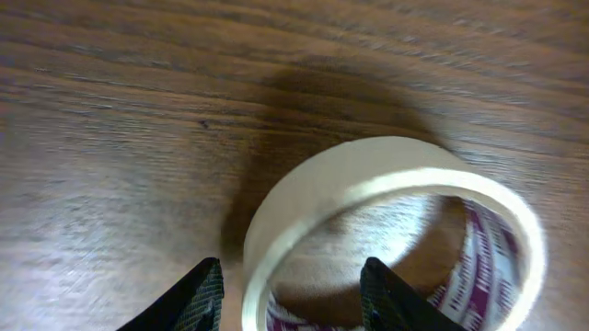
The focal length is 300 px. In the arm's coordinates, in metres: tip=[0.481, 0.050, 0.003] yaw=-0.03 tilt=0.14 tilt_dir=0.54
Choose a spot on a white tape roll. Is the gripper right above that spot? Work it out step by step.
White tape roll: at (373, 168)
Going straight down, the gripper lands at: (287, 247)
Gap right in the image ≈ 0.019 m
Gap up in the image ≈ 0.040 m
Image right, in the arm's axes = (cos(yaw), sin(yaw)) = (cos(-0.03), sin(-0.03)) = (1.000, -0.030)
Image up, in the arm's axes = (-sin(yaw), cos(yaw)) = (0.030, 1.000)
Move = gap right * image right + gap up * image up = 0.019 * (1.000, -0.030) + 0.040 * (0.030, 1.000) = (0.020, 0.039) m
New position = tip + move = (0.481, 0.050) + (0.020, 0.039) = (0.501, 0.089) m
Length of the move = sqrt(0.020^2 + 0.039^2) = 0.044 m
Lined up (within 0.02 m)? 0.044 >= 0.02, so no
